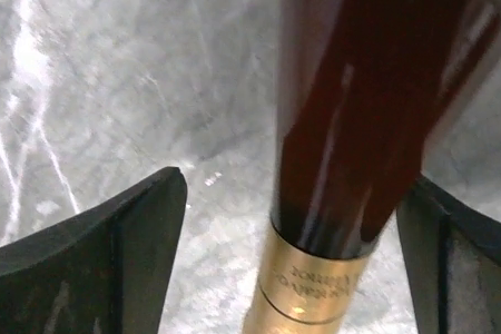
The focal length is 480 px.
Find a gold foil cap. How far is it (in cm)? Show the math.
Pixel: (304, 291)
Edges: (251, 303), (337, 331)
Span in the image = sqrt((337 - 251)^2 + (331 - 303)^2) = 90 px
Actual span: about 2.5 cm
Depth = focal length * actual span / span in the image = 480 * 2.5 / 90 = 13.3 cm
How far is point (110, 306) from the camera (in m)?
0.094
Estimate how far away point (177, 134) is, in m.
0.157
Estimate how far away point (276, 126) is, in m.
0.148
